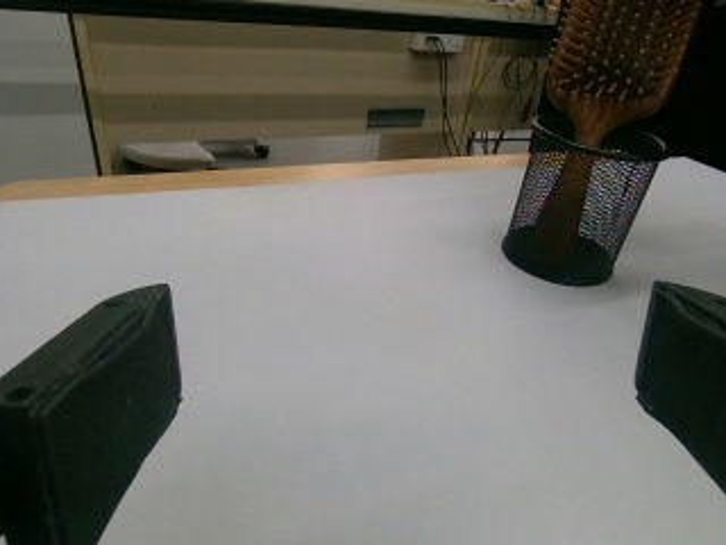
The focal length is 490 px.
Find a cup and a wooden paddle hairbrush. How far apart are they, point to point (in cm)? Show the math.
Cup: at (572, 262), depth: about 34.0 cm
Wooden paddle hairbrush: at (620, 48), depth: about 31.8 cm
Gap across the image: about 14.0 cm
Depth gap = 34.0 - 31.8 = 2.2 cm
Straight-line distance = sqrt(gap across the image^2 + depth gap^2) = sqrt(14.0^2 + 2.2^2) = 14.2 cm
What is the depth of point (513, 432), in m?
0.229
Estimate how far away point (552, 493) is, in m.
0.202
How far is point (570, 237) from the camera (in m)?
0.332
